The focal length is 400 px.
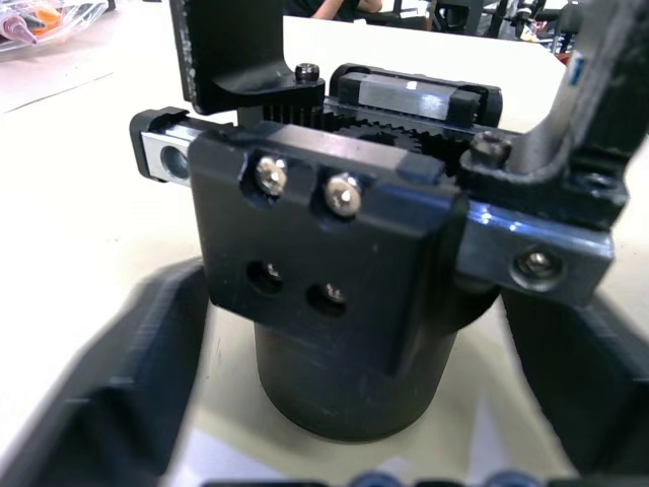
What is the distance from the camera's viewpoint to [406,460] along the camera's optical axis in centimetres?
8.7

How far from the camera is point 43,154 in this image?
0.625 feet

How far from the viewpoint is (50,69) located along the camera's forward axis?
30.4 cm

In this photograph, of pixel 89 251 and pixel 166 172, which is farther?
pixel 89 251

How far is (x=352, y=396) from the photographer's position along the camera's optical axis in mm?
78

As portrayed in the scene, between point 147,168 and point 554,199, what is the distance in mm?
67

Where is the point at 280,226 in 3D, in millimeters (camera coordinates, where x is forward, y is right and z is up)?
(56, -7, 2)

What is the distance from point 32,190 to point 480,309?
179mm

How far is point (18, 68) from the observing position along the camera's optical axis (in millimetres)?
299

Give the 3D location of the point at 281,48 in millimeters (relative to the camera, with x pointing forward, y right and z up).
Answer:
(81, -9, 38)

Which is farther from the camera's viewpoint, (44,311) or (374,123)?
(44,311)

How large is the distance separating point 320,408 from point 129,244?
9.4 centimetres

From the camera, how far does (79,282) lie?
122mm

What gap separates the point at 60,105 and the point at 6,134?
1.97 inches

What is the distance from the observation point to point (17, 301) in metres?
0.11

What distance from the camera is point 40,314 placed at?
0.365 feet

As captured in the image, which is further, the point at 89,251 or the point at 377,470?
the point at 89,251

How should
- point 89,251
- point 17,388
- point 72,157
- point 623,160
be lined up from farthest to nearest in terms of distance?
point 72,157 → point 89,251 → point 17,388 → point 623,160

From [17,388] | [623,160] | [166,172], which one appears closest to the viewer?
[623,160]

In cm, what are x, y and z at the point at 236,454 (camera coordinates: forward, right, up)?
(8.5, -2.0, -4.7)

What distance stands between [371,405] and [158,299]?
1.81 inches

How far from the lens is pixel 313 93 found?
8.2 cm

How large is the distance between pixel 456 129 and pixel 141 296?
6.6cm
